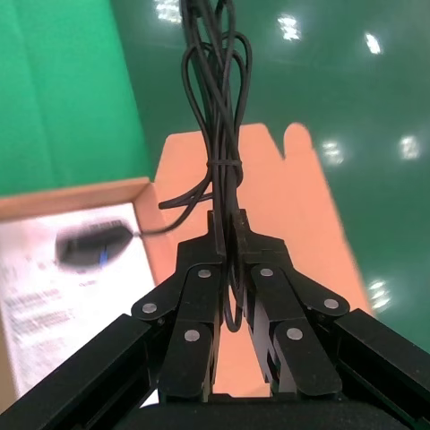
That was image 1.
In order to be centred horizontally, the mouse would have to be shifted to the right.
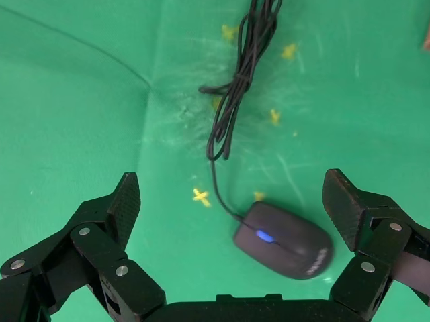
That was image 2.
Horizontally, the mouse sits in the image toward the right.
